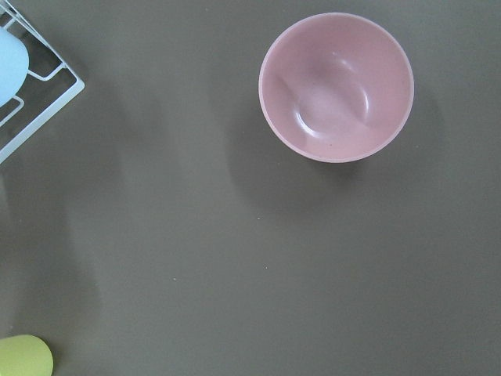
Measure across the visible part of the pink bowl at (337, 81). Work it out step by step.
Physical size ≈ 13.7 cm
Edges: (259, 87), (413, 87)
Apparent size = 413 − 259 = 154 px
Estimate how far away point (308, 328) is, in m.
0.35
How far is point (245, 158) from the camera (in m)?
0.37
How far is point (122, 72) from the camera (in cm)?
38.4
